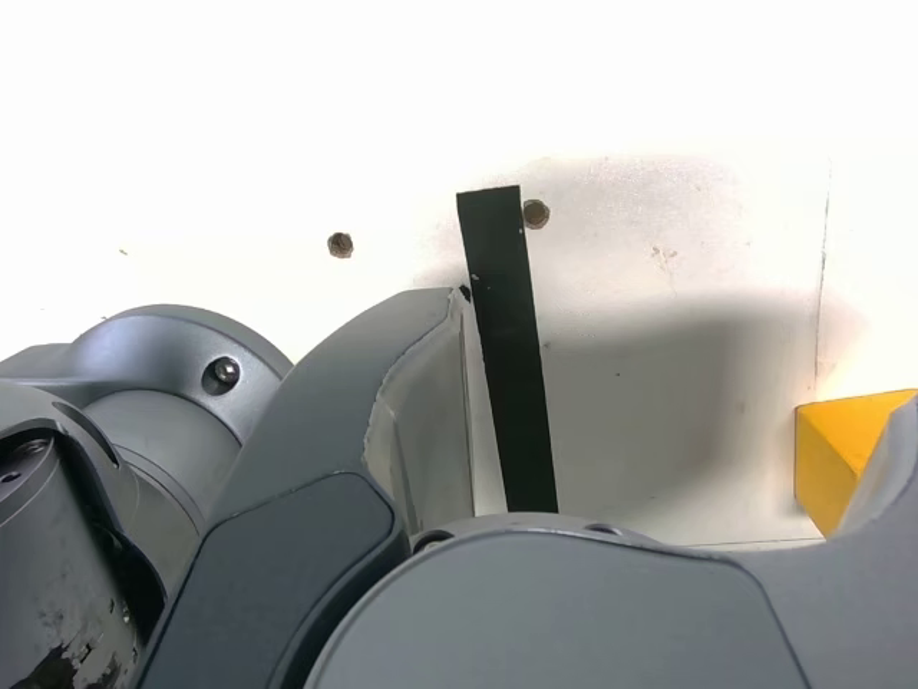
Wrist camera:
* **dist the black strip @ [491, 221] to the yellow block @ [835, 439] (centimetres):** 13.0
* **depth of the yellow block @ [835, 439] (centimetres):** 17.7
